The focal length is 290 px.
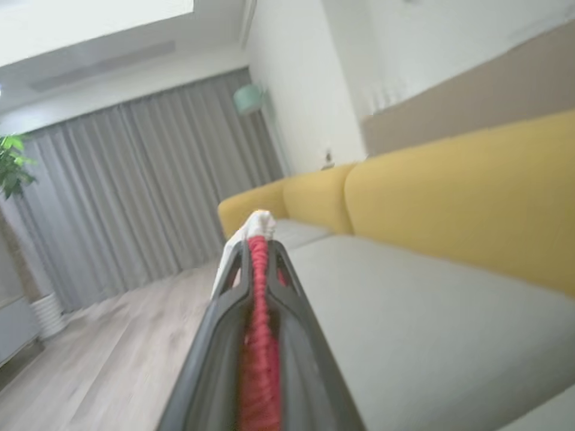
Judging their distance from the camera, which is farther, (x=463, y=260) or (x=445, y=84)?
(x=445, y=84)

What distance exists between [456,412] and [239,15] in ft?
11.678

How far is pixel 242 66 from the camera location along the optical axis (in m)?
3.552

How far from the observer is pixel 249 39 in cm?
322.1

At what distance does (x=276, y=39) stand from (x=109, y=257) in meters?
2.895

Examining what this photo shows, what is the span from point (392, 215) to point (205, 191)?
2699 millimetres

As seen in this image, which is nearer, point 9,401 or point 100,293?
point 9,401

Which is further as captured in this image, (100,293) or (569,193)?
(100,293)

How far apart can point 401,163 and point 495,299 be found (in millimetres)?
619

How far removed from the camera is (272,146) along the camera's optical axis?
3.721 metres

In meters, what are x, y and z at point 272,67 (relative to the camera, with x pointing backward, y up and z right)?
(-2.852, 1.419, -0.150)

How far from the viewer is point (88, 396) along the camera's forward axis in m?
1.338

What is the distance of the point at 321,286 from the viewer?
96.5cm

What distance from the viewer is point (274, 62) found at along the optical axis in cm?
274.0

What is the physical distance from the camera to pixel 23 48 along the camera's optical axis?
2.173m

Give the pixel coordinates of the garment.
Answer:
(259, 335)

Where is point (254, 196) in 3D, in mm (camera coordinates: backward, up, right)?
(-2748, 183, -309)

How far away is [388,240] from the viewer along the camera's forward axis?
4.316ft
